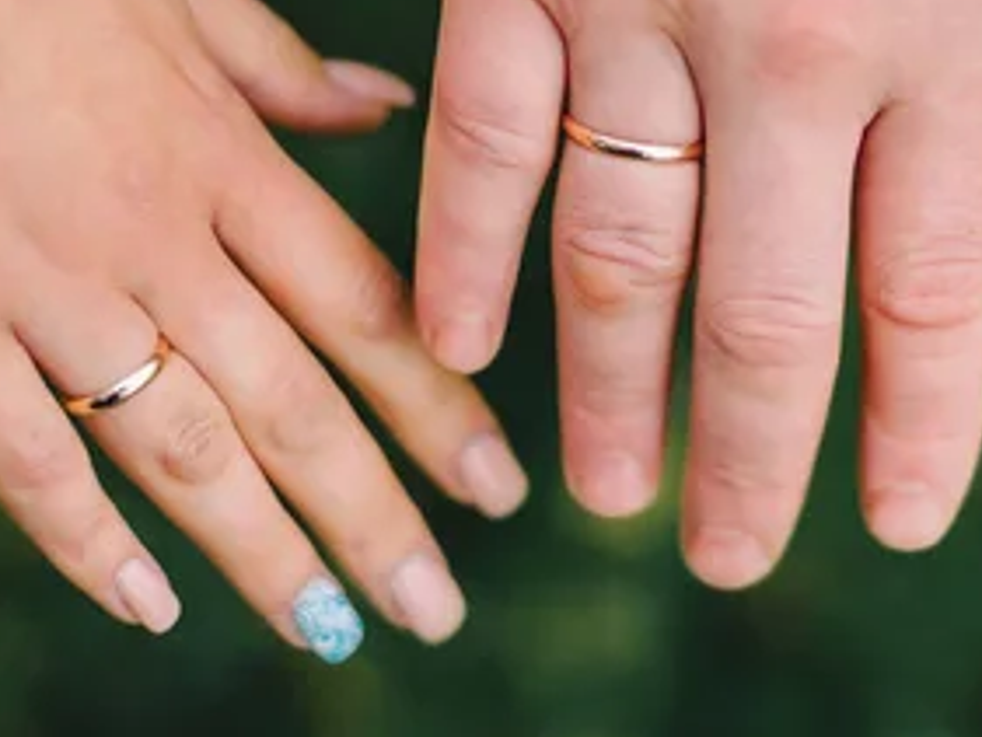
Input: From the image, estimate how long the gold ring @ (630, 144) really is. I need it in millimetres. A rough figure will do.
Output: 22
